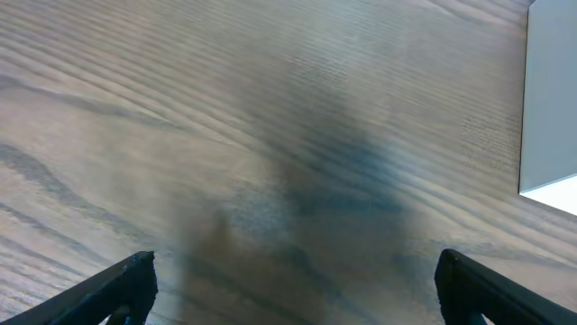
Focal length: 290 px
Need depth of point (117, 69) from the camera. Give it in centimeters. 19.8
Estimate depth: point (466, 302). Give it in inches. 3.2
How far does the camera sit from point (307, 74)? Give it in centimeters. 21.0
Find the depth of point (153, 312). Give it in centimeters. 14.8
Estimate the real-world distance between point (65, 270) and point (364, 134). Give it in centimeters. 18.9
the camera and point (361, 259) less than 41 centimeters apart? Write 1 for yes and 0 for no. 1
